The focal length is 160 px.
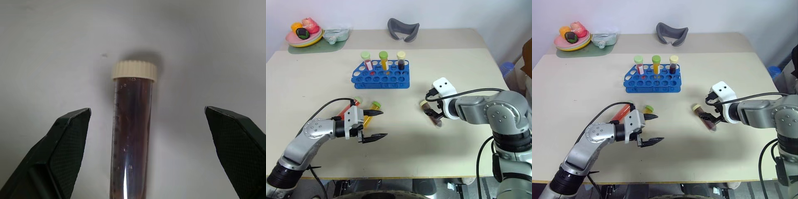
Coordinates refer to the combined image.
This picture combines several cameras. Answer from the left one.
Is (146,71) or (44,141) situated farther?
(146,71)

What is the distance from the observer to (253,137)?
63 mm

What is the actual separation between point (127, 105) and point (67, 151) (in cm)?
5.8

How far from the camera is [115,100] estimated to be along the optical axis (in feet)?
0.40

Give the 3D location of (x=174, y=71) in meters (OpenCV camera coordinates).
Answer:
(0.036, -0.024, 0.139)

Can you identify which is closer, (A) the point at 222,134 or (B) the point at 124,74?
(A) the point at 222,134

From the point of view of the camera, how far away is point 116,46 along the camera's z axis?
14.5cm

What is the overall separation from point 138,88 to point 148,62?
35 millimetres

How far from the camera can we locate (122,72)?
120 mm

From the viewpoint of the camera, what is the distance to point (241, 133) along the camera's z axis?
0.07 meters

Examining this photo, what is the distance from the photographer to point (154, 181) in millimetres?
131

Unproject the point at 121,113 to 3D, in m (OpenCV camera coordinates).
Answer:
(-0.007, 0.010, 0.120)

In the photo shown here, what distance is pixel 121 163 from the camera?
120 mm

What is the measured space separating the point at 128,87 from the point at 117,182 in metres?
0.07

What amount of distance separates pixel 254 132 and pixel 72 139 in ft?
0.25

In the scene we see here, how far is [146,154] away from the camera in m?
0.12

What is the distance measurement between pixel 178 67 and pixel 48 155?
0.12m

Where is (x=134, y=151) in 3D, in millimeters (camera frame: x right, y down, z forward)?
(3, 38, 120)

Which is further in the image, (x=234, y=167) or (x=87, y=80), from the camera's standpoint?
(x=87, y=80)

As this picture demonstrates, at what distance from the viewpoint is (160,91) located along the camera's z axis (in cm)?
13.7
